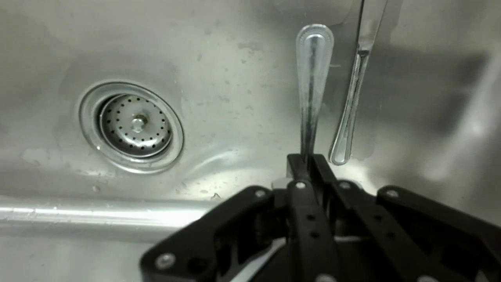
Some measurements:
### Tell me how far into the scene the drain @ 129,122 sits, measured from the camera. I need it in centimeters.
about 32.7 centimeters

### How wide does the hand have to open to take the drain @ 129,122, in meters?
about 0.114 meters

